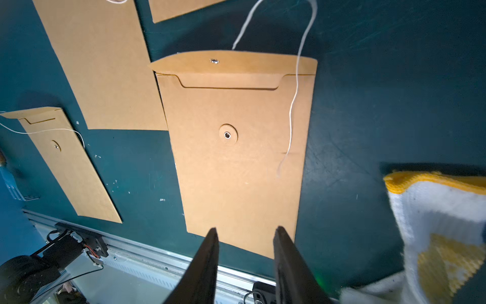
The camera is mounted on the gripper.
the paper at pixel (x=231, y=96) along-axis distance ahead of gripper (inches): 4.6
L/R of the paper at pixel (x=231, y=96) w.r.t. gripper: left
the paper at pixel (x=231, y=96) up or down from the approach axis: up
